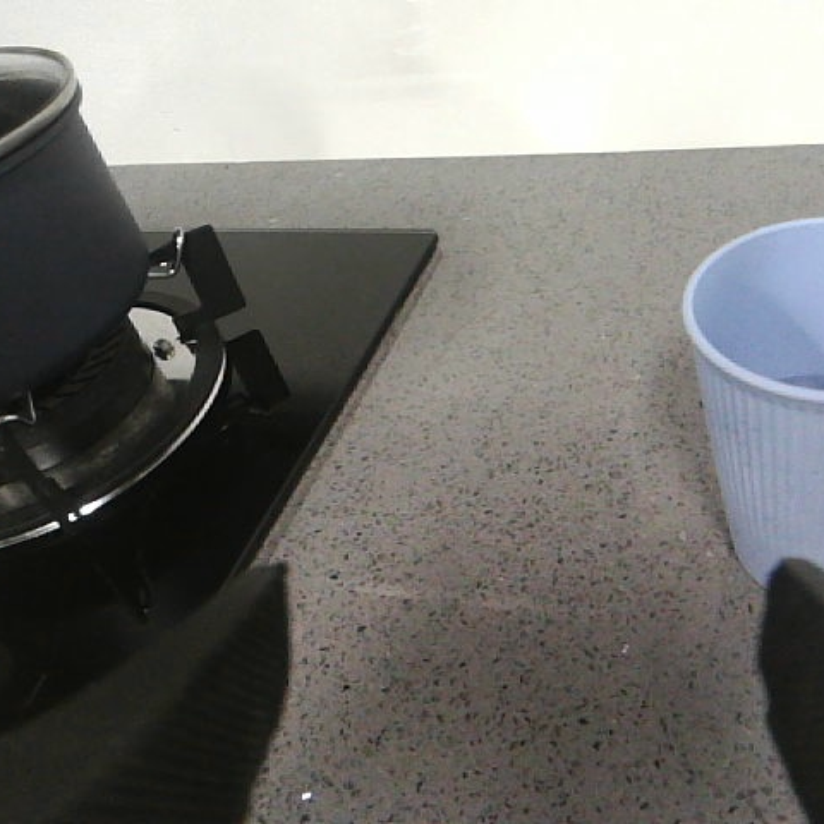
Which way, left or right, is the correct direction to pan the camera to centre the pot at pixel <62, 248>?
left
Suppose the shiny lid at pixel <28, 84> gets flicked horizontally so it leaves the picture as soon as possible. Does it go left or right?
left
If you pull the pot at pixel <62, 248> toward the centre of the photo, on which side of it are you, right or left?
right
